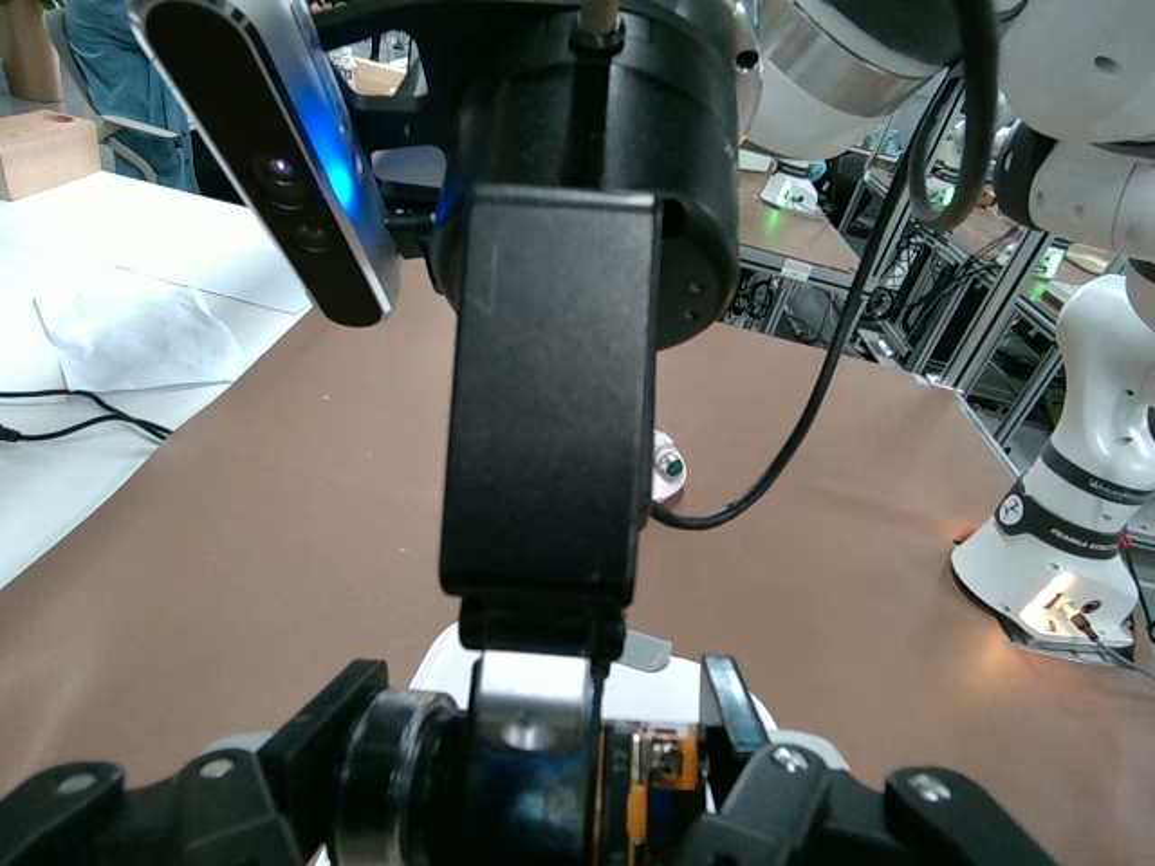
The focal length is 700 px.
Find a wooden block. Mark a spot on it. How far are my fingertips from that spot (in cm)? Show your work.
Where the fingertips would meet: pixel (539, 705), depth ≈ 16.4 cm
Wooden block: pixel (49, 148), depth ≈ 122.2 cm
Ahead = object depth - fingertip depth = 122.2 - 16.4 = 105.8 cm
Right of the fingertips ≈ -92.9 cm
Down from the fingertips ≈ -57.7 cm
Total distance = sqrt(ahead^2 + right^2 + down^2) = sqrt(105.8^2 + (-92.9)^2 + (-57.7)^2) = 152.2 cm
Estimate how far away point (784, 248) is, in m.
2.090
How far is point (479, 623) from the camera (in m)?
0.127
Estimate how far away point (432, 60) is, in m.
0.156
